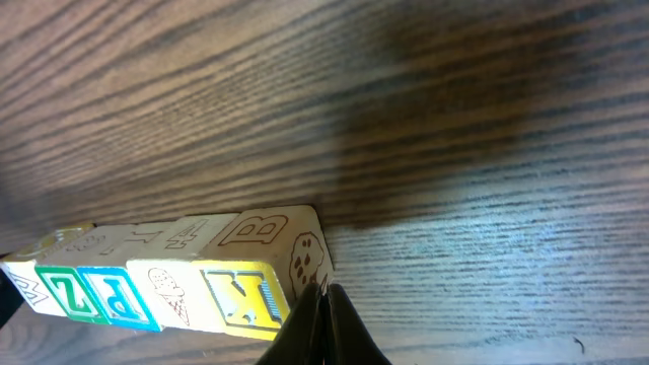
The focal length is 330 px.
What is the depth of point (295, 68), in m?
0.09
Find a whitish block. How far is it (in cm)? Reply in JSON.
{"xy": [169, 283], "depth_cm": 10.5}
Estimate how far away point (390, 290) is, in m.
0.12
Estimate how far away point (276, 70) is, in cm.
9.5
